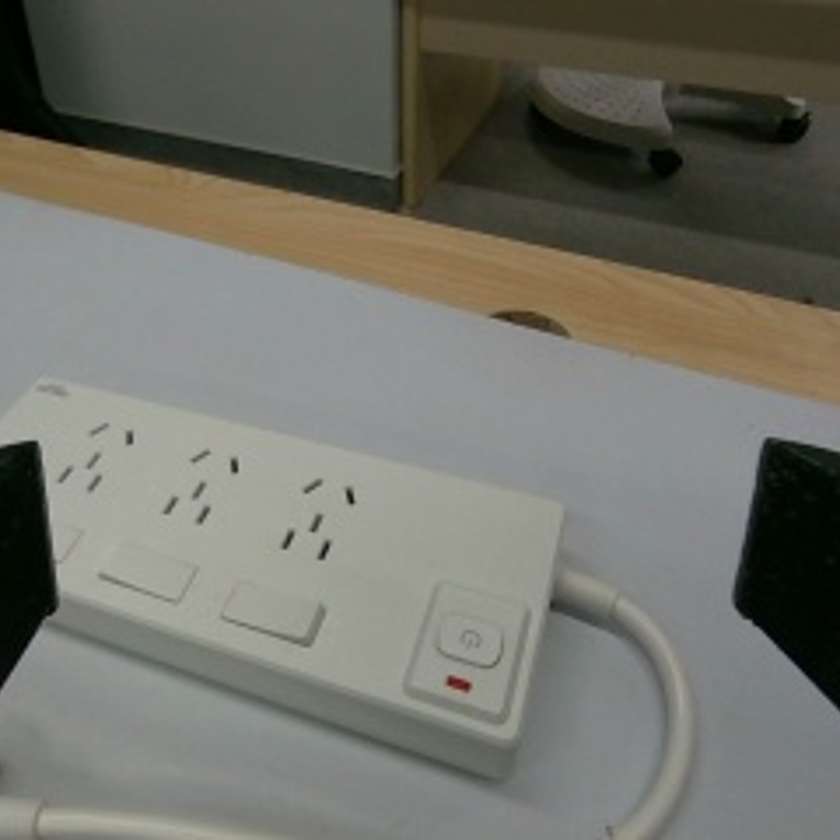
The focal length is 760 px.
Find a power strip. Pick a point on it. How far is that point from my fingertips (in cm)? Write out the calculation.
Where the fingertips would meet: at (387, 463), depth ≈ 11.2 cm
Power strip: at (316, 572), depth ≈ 23.9 cm
Forward = object depth − fingertip depth = 23.9 − 11.2 = 12.7 cm
Right of the fingertips ≈ -1.2 cm
Down from the fingertips ≈ 4.1 cm
Distance = √(forward² + right² + down²) = √(12.7² + (-1.2)² + 4.1²) = 13.4 cm
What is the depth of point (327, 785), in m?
0.217
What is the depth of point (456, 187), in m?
1.673
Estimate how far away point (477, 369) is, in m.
0.336
